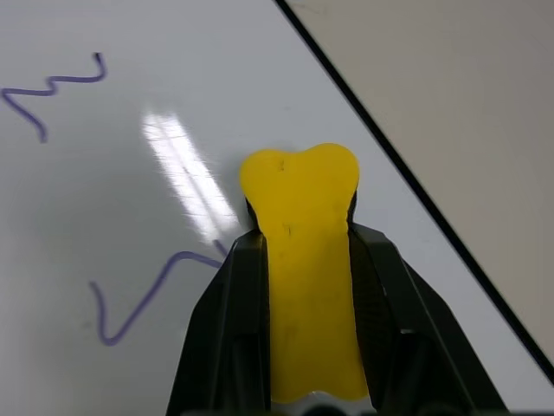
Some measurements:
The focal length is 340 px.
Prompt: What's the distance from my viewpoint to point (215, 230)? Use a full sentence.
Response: The camera depth at point (215, 230) is 11.3 cm.

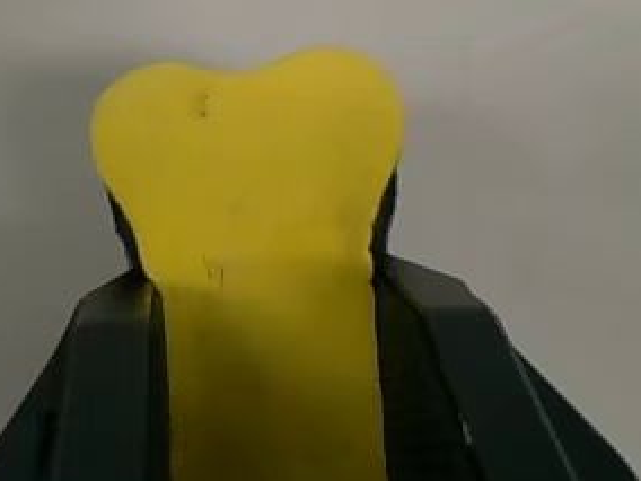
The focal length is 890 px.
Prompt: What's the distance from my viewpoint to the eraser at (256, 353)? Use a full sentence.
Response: The camera depth at the eraser at (256, 353) is 9.1 cm.

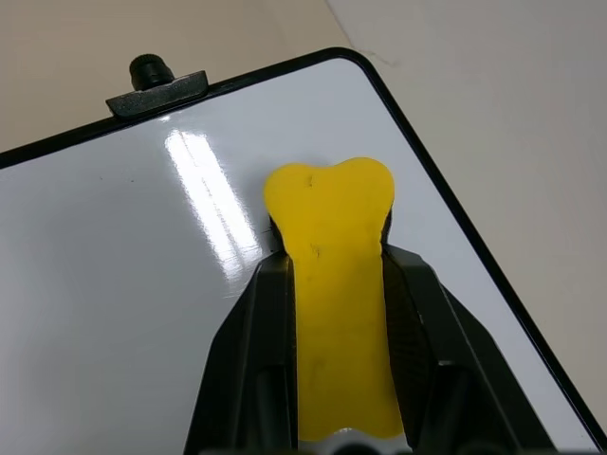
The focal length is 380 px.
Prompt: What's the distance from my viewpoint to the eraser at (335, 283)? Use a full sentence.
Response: The camera depth at the eraser at (335, 283) is 9.4 cm.

